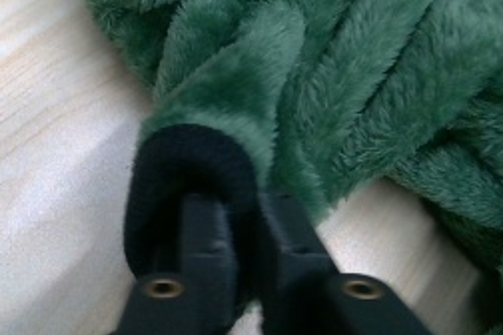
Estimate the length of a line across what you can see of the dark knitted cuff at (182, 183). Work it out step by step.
True size: about 2.8 cm
Endpoints: (126, 218), (240, 149)
Apparent size = sqrt((240 - 126)^2 + (218 - 149)^2) = 133 px
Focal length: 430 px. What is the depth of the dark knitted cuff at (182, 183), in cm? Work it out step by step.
Depth = focal length * true size / apparent size = 430 * 2.8 / 133 = 9.1 cm
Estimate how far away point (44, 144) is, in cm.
12.2
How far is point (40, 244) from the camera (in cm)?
11.3
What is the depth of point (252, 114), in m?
0.092
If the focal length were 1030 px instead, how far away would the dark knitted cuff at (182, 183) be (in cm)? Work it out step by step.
Depth = focal length * true size / apparent size = 1030 * 2.8 / 133 = 21.7 cm
